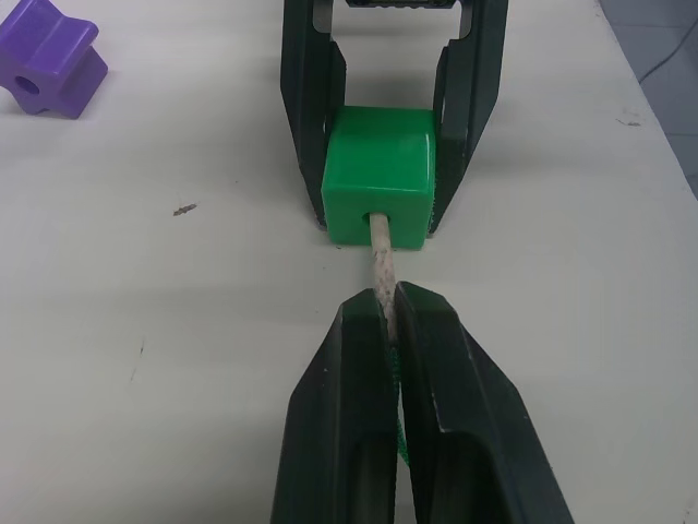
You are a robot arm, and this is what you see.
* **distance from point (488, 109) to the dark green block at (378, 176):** 4 centimeters
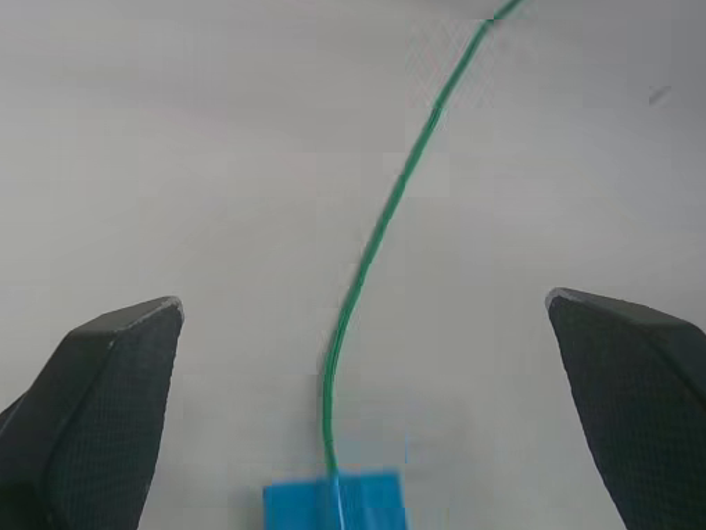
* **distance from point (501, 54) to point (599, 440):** 16 centimeters
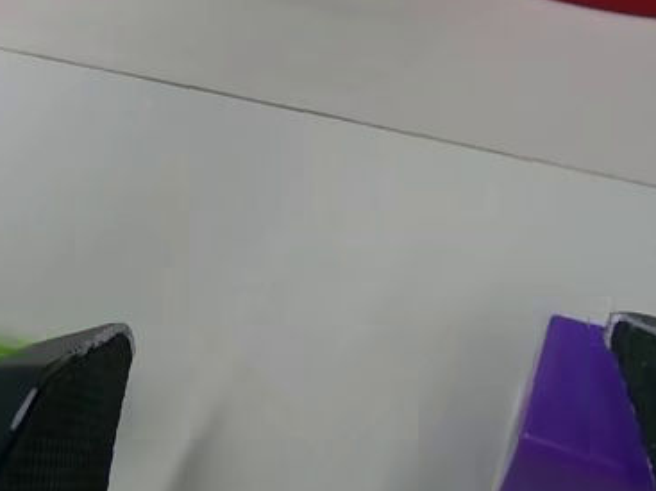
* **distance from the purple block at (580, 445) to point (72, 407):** 7 centimeters
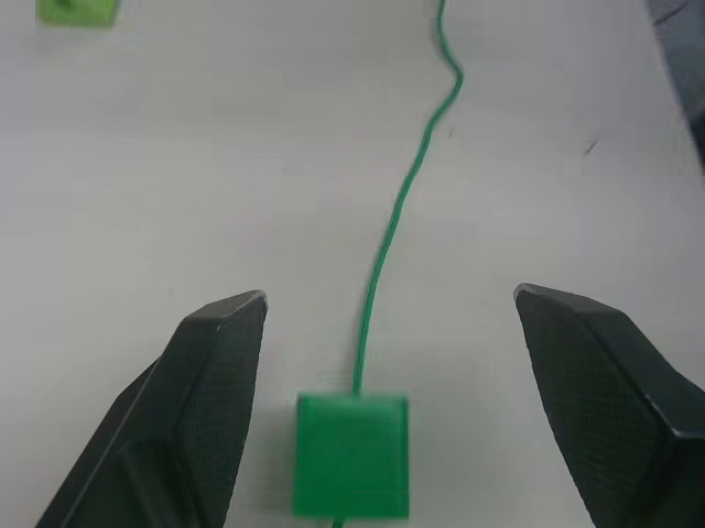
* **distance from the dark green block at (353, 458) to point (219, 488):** 4 centimeters
